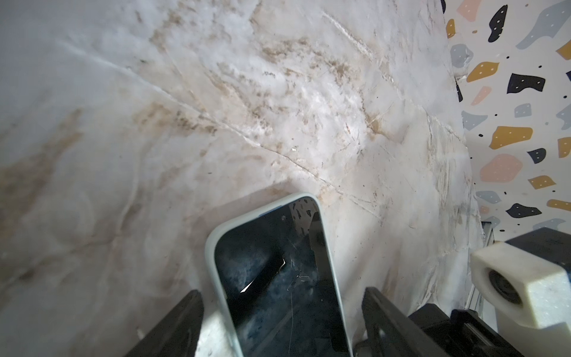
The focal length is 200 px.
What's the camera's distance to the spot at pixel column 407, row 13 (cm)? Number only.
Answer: 23.7
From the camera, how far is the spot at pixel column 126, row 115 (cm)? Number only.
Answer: 8.4
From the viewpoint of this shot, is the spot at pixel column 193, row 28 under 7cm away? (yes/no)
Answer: no
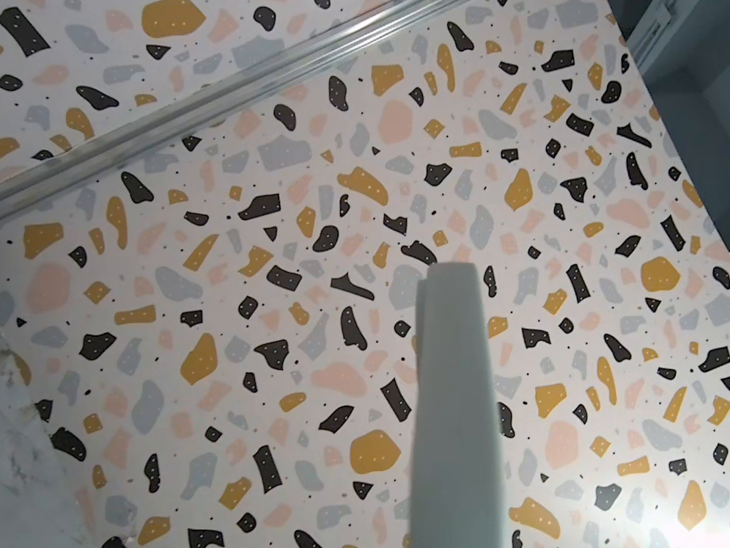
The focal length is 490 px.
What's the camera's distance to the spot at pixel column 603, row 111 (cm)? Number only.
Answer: 74.0
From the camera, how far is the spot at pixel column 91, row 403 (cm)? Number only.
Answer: 67.4
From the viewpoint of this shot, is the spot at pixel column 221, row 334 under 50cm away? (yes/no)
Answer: no
